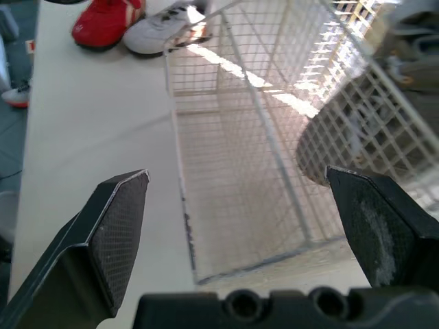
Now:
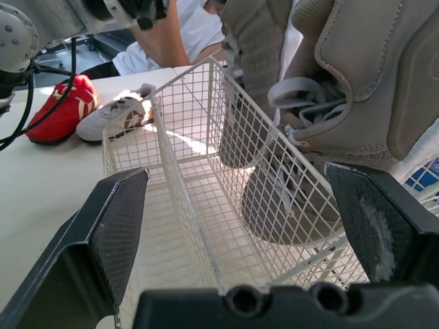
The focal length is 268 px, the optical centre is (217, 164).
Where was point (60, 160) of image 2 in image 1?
[106, 69]
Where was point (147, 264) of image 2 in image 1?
[196, 188]
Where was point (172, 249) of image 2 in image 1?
[221, 179]
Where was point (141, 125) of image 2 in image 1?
[192, 43]
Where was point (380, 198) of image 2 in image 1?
on the gripper
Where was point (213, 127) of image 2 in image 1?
[278, 57]
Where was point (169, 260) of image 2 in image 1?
[218, 188]
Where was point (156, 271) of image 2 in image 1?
[205, 197]
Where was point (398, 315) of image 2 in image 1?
on the gripper
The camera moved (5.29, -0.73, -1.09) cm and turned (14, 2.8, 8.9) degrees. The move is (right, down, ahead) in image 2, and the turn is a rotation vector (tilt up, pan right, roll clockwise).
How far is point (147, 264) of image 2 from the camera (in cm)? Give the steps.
Match in image 1: (196, 188)
Lens distortion: small
Without the rotation = (196, 188) rotated by (-14, -2.8, -8.9) degrees = (191, 261)
Shift in x = 191 - 147 = 44 px
Pixels from centre = 191 - 217 = -26 px
Depth = (focal length * move right - pixels from centre * move ahead) / shift = (268 * 5.29 - (-26) * (-1.09)) / 44 = (1417.72 - 28.34) / 44 = 1389.38 / 44 = 31.6 cm
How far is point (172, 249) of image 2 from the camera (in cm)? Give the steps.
Match in image 1: (221, 179)
Lens distortion: small
Without the rotation = (221, 179) rotated by (-14, -2.8, -8.9) degrees = (215, 247)
Shift in x = 215 - 172 = 43 px
Pixels from centre = 215 - 217 = -2 px
Depth = (focal length * move right - pixels from centre * move ahead) / shift = (268 * 5.29 - (-2) * (-1.09)) / 43 = (1417.72 - 2.18) / 43 = 1415.54 / 43 = 32.9 cm
